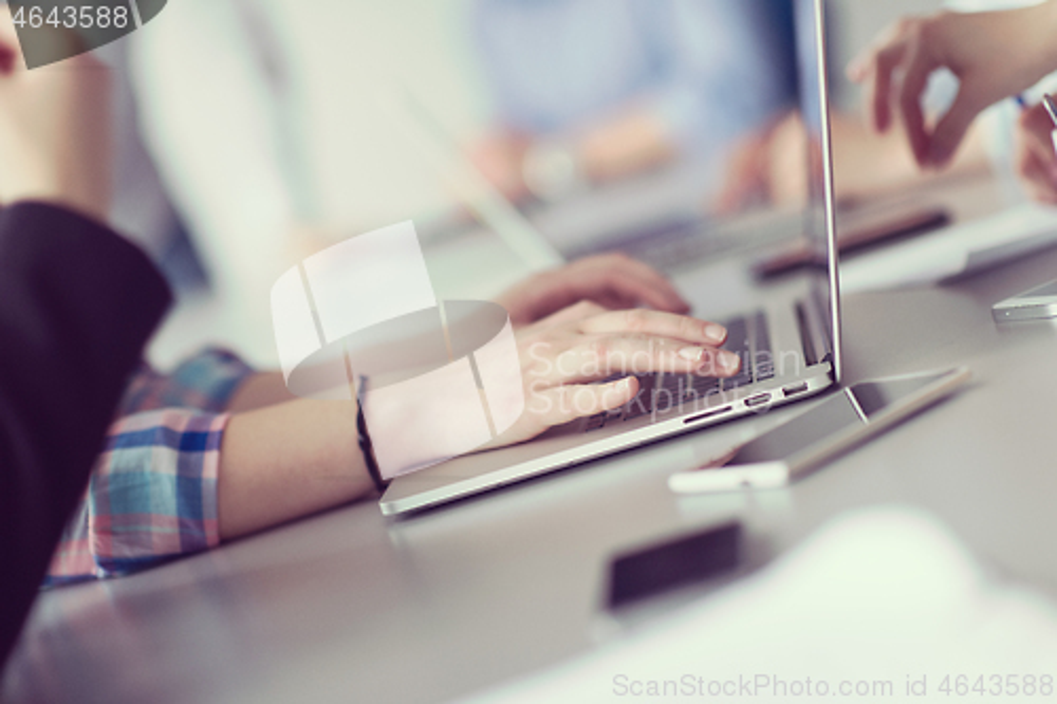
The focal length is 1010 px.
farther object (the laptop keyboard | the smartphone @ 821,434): The laptop keyboard
